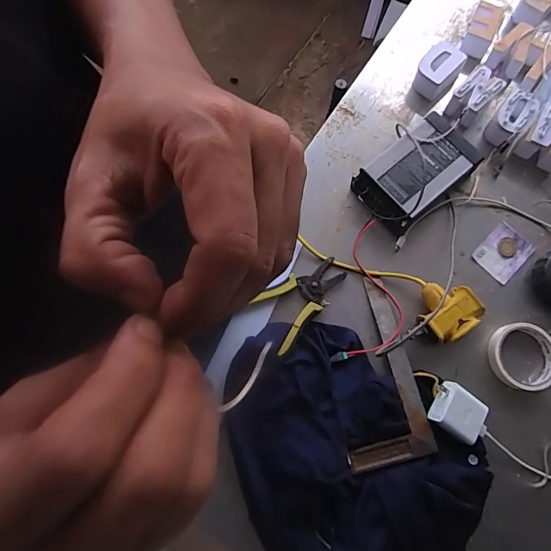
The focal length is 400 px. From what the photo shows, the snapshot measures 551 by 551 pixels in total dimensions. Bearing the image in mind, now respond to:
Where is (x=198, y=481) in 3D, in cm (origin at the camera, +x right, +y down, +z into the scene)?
(-2.3, 6.2, 13.2)

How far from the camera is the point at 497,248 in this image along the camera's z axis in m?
0.597

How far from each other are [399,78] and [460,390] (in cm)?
52.7

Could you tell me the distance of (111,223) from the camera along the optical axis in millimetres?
141

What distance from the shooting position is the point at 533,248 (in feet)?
1.935

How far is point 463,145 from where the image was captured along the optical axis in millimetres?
587

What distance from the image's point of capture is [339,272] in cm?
59.6

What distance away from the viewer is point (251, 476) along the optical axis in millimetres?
514

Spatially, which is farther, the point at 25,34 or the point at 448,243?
the point at 448,243

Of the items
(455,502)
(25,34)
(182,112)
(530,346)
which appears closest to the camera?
(182,112)

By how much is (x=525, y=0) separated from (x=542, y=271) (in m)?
0.499

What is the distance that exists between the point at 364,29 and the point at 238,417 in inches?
66.81

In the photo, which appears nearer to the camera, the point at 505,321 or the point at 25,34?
the point at 25,34

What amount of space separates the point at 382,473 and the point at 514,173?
0.509 m

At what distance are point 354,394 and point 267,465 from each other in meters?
0.139

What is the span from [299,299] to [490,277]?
29.6 centimetres

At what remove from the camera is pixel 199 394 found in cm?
13.3

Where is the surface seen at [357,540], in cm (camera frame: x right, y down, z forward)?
(10.2, 31.5, 50.2)

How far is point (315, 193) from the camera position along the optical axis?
2.157ft

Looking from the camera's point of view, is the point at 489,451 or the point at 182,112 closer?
the point at 182,112

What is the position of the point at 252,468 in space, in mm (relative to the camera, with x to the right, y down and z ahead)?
(-25, 234, 518)

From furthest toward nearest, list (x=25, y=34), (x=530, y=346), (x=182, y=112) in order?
1. (x=530, y=346)
2. (x=25, y=34)
3. (x=182, y=112)

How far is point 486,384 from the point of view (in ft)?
1.809
